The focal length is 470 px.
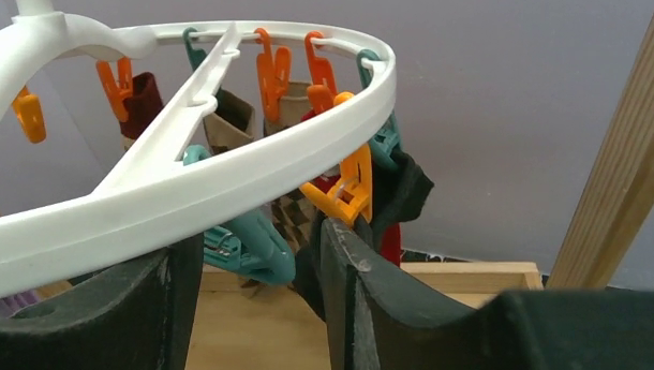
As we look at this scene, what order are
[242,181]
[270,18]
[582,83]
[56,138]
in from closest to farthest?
[242,181]
[582,83]
[270,18]
[56,138]

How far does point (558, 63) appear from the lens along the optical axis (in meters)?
0.460

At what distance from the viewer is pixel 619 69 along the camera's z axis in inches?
17.57

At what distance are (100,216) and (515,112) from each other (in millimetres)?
486

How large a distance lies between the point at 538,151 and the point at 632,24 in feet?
0.507

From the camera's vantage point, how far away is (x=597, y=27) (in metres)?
0.427

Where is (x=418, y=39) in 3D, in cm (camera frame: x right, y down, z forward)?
(9.3, -15.0, 48.3)

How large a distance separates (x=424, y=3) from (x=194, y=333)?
1.628 feet

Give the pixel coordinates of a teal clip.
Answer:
(252, 245)

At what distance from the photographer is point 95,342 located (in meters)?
0.061

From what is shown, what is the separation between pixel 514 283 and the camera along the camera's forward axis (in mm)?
602

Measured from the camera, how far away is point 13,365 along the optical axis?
0.046 m

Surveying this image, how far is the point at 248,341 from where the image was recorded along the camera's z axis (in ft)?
1.991

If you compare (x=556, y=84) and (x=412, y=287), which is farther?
(x=556, y=84)

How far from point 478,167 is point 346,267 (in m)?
0.503

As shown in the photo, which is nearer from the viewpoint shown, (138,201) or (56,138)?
(138,201)

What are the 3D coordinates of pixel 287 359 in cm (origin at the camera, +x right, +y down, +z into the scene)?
(-5.0, 21.8, 58.4)

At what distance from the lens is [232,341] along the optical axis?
60.9 cm
